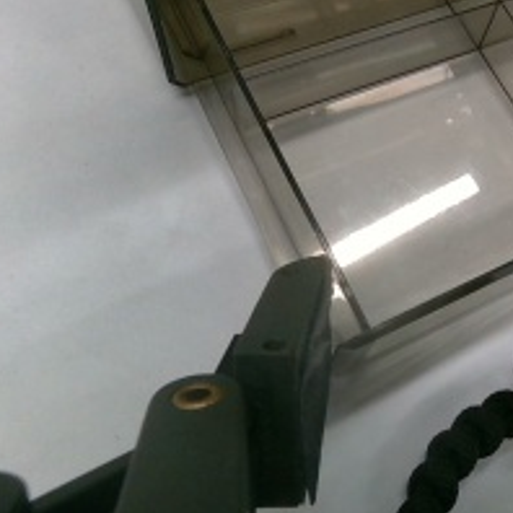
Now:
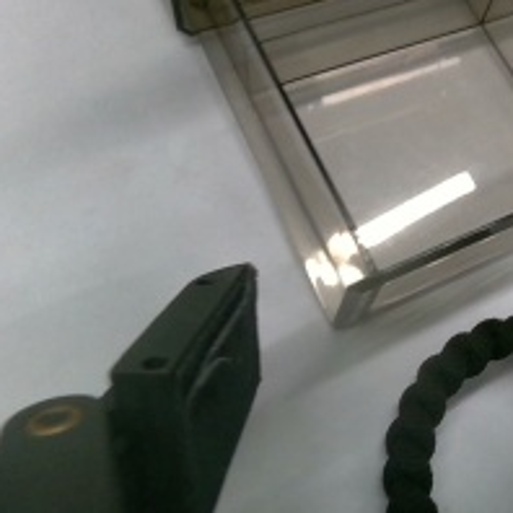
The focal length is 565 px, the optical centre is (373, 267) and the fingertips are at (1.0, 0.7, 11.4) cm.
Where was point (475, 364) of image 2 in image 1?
[487, 443]
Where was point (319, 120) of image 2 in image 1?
[308, 154]
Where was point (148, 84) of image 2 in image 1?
[141, 141]
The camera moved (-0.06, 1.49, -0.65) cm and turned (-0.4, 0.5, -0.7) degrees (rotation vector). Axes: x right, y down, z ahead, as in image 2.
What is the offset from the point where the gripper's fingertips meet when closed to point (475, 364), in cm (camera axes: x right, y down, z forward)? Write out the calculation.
Same point in image 1: (487, 443)
Lens distortion: small
Without the rotation = (487, 443) rotated by (0.4, -0.5, 0.7) degrees = (480, 440)
Disparity in y = 440 - 364 = 76 px
Pixels from centre = 440 - 267 = 173 px
Depth = (focal length × move down - pixels from centre × move ahead) / disparity = (565 × 1.49 - 173 × (-0.65)) / 76 = (841.85 - (-112.45)) / 76 = 954.3 / 76 = 12.6 cm
Right of the camera = (x - centre x) × depth / focal length = (475 - 373) × 12.6 / 565 = 2.3 cm
Down from the camera = (y - centre y) × depth / focal length = (364 - 267) × 12.6 / 565 = 2.2 cm
Offset = (right, down, depth) - fingertips = (2.3, 2.2, 12.6) - (1.0, 0.7, 11.4) = (1.3, 1.5, 1.2) cm
Would closing now pinch that exact spot? maybe
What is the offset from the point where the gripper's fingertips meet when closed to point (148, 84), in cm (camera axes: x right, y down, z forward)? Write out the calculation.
Same point in image 1: (141, 141)
Lens distortion: small
Without the rotation = (141, 141) rotated by (0.4, -0.5, 0.7) degrees = (136, 134)
Disparity in y = 134 - 84 = 50 px
Pixels from centre = 134 - 267 = -133 px
Depth = (focal length × move down - pixels from centre × move ahead) / disparity = (565 × 1.49 - (-133) × (-0.65)) / 50 = (841.85 - 86.45) / 50 = 755.4 / 50 = 15.1 cm
Right of the camera = (x - centre x) × depth / focal length = (148 - 373) × 15.1 / 565 = -6.0 cm
Down from the camera = (y - centre y) × depth / focal length = (84 - 267) × 15.1 / 565 = -4.9 cm
Offset = (right, down, depth) - fingertips = (-6.0, -4.9, 15.1) - (1.0, 0.7, 11.4) = (-7.0, -5.6, 3.7) cm
Would closing now pinch that exact spot? no
